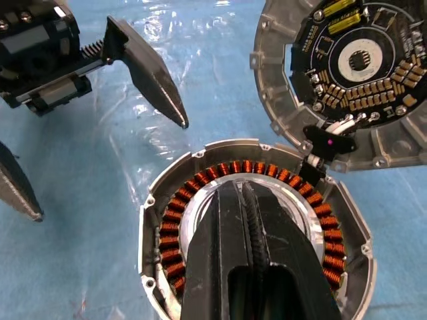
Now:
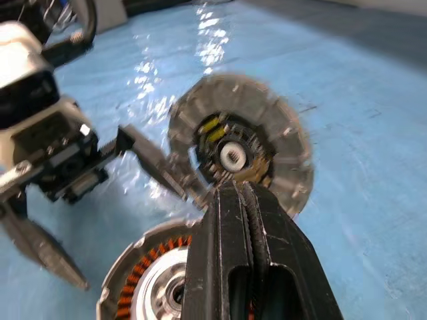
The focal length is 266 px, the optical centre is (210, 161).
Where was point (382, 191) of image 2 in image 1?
out of view
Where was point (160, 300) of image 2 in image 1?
hidden
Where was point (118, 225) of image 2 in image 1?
[141, 142]
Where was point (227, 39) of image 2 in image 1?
out of view
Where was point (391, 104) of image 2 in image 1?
out of view
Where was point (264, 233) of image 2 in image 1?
on the gripper
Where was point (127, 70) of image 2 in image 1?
out of view
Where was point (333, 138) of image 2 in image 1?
hidden
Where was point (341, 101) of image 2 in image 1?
hidden
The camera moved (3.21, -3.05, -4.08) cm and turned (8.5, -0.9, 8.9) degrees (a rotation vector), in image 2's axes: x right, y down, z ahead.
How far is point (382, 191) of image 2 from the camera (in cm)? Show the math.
Same point in image 1: out of view, so can't triangulate
Depth: about 20.4 cm
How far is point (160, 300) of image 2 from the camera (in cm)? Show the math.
Same point in image 1: hidden, so can't triangulate
Depth: about 13.7 cm
